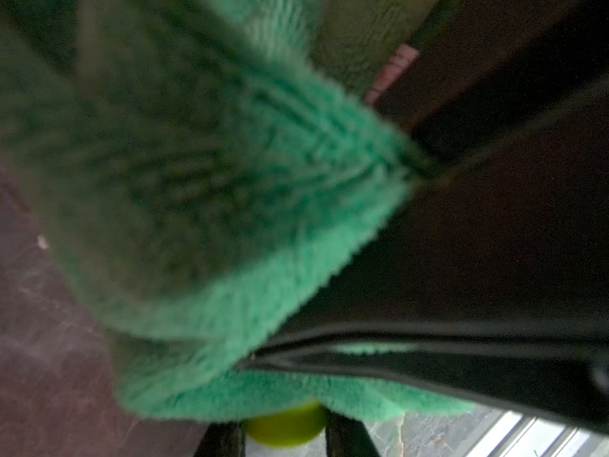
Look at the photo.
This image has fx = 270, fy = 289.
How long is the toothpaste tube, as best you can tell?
About 2.1 centimeters
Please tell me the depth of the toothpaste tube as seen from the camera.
About 7.3 centimeters
